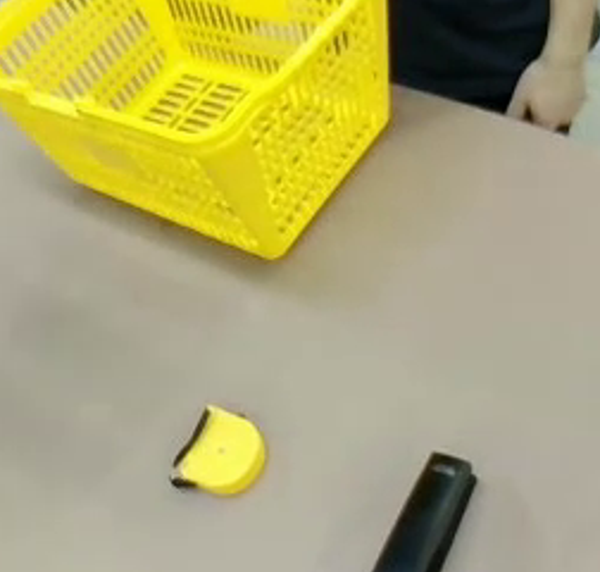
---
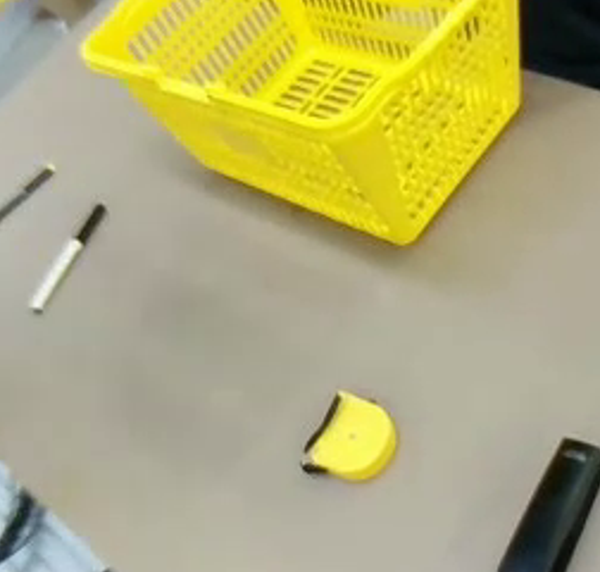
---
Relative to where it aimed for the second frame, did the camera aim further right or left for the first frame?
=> right
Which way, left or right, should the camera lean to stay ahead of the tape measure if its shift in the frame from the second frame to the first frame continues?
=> left
